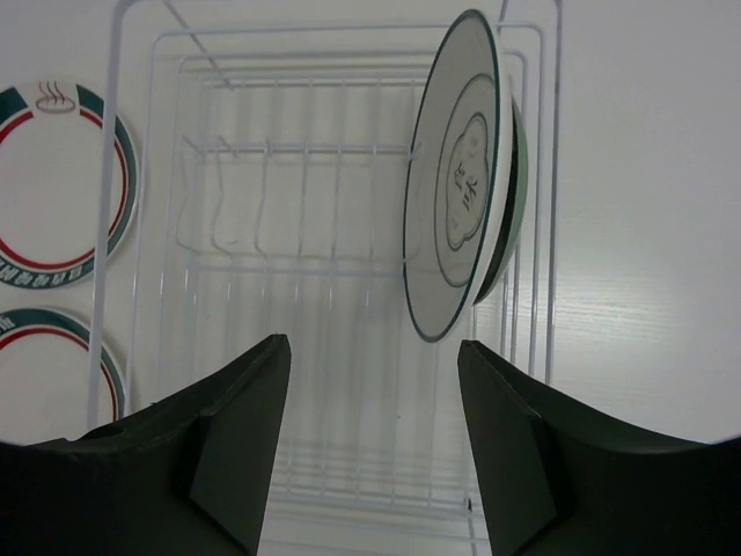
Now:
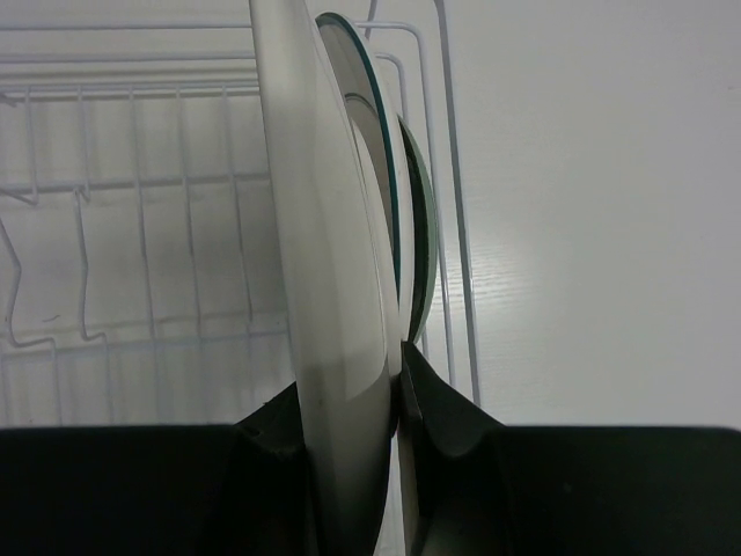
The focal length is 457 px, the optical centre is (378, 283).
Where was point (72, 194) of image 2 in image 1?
[263, 154]
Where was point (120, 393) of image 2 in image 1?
[269, 307]
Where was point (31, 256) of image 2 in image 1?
[227, 197]
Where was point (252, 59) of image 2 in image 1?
[405, 56]
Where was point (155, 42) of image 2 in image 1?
[333, 44]
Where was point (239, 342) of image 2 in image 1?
[361, 282]
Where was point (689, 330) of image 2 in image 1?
out of view
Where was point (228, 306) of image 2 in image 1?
[357, 252]
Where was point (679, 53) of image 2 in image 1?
out of view
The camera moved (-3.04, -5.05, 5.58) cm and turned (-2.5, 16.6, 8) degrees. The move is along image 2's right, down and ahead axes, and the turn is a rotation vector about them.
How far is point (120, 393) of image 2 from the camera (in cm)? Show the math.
Match in image 1: (269, 307)
Lens distortion: small
Without the rotation = (269, 307) rotated by (2.5, -16.6, -8) degrees = (119, 315)
Parallax in y = 315 - 393 = -78 px
Pixels from centre = 315 - 283 = 32 px
Depth = (focal length * move down - pixels from centre * move ahead) / parallax = (457 * (-5.05) - 32 * 5.58) / (-78) = (-2307.85 - 178.56) / (-78) = -2486.41 / (-78) = 31.9 cm
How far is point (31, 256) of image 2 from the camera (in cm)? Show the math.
Match in image 1: (227, 197)
Lens distortion: small
Without the rotation = (227, 197) rotated by (2.5, -16.6, -8) degrees = (43, 196)
Parallax in y = 196 - 256 = -60 px
Pixels from centre = 196 - 283 = -87 px
Depth = (focal length * move down - pixels from centre * move ahead) / parallax = (457 * (-5.05) - (-87) * 5.58) / (-60) = (-2307.85 - (-485.46)) / (-60) = -1822.39 / (-60) = 30.4 cm
